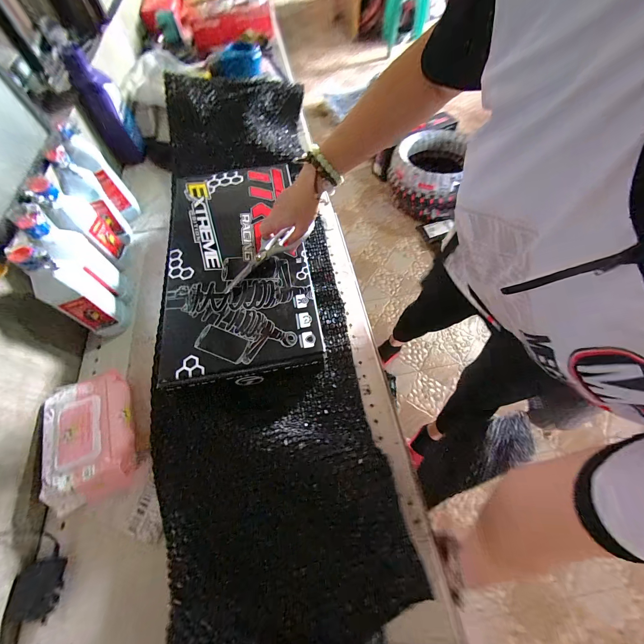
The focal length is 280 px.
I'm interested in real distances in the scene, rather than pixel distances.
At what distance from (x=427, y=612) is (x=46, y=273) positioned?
655mm

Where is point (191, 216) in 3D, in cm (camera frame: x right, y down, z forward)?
(-26.4, -21.3, 57.5)

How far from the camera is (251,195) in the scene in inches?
23.44

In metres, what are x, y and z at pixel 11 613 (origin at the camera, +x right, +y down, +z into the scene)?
(-0.371, 0.349, 0.341)

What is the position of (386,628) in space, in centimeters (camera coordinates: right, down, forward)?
(7.4, 35.5, 33.0)

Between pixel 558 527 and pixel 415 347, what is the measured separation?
3.514ft

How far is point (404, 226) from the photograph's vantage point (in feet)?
5.666

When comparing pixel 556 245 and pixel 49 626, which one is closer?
pixel 556 245

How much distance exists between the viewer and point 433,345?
135.9 centimetres

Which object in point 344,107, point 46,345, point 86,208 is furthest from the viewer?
point 344,107

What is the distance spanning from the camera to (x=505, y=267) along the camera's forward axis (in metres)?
0.242

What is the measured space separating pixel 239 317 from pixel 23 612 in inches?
17.35

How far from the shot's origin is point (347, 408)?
45.7 cm

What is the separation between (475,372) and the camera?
814 millimetres

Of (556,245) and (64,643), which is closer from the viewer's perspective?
(556,245)

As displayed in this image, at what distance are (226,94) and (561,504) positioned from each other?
1075 millimetres

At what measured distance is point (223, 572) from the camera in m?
0.343

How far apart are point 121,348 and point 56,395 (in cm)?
11.2

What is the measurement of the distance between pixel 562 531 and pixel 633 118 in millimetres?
382

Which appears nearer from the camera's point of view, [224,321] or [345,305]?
[224,321]

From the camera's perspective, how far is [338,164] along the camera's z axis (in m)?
0.419

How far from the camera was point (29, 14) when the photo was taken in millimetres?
690

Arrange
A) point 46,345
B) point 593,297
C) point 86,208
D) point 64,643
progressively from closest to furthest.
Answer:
point 593,297 → point 64,643 → point 46,345 → point 86,208
